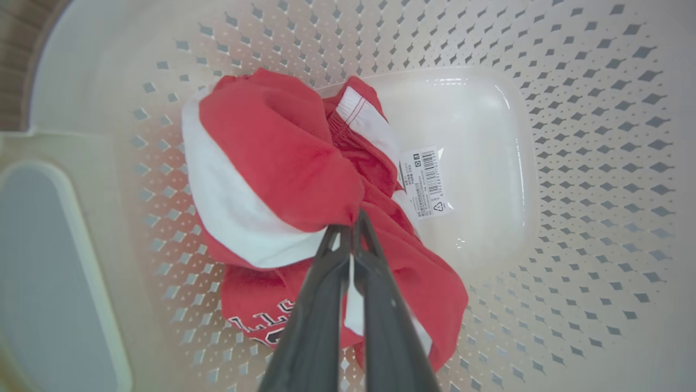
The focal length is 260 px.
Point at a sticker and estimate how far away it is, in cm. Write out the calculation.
Position in the image: (426, 182)
Opposite edges: (419, 150), (430, 217)
Apparent span = √((430 − 419)² + (217 − 150)²) = 68 px
Physical span ≈ 6.4 cm
Distance from the camera = focal length × physical span ÷ apparent span = 260 × 6.4 ÷ 68 = 24.5 cm
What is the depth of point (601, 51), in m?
0.157
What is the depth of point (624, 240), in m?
0.162
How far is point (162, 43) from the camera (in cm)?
11.9
